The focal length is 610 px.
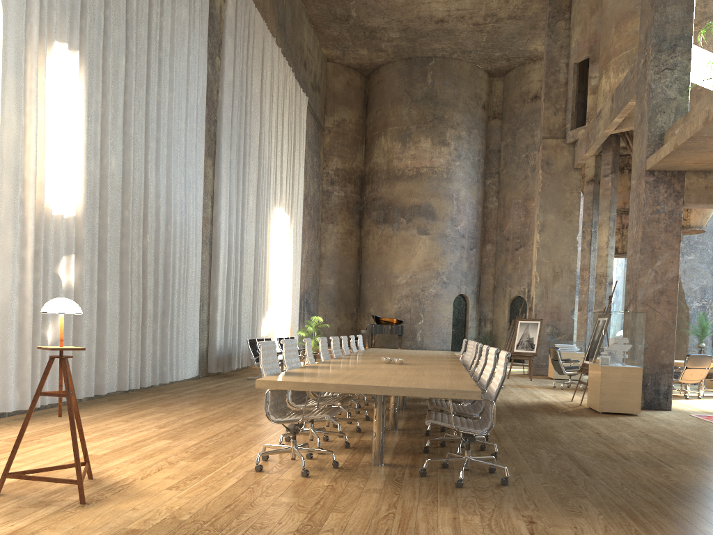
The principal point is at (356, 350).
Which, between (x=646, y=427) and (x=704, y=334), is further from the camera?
(x=704, y=334)

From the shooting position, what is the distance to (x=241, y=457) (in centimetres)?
530

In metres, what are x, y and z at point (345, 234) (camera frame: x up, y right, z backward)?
(4.72, -0.44, -24.93)

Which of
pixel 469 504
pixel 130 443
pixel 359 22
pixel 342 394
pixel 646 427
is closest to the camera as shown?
pixel 469 504

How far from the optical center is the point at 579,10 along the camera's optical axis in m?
16.1

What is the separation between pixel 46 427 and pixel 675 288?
9.22 m

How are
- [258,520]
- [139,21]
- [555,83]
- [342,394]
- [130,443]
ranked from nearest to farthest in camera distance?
[258,520] < [130,443] < [342,394] < [139,21] < [555,83]

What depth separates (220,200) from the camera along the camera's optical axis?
12.8m

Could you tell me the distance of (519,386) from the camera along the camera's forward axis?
13259 millimetres

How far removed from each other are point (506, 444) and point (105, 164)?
254 inches

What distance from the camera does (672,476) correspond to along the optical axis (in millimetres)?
5212

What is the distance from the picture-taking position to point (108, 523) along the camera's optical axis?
11.4ft

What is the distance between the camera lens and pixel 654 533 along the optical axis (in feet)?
12.0

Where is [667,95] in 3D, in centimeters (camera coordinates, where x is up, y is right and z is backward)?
(406, 496, -976)

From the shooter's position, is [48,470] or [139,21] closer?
[48,470]

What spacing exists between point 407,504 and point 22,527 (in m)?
2.28

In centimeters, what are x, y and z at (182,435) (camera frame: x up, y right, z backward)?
(-86, -177, -624)

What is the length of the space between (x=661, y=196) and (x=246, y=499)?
28.8 ft

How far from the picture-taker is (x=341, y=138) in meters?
24.5

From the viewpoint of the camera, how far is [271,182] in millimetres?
16597

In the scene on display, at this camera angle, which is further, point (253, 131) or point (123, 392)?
point (253, 131)

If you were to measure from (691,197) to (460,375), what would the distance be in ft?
21.6

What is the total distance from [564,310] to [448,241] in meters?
7.92
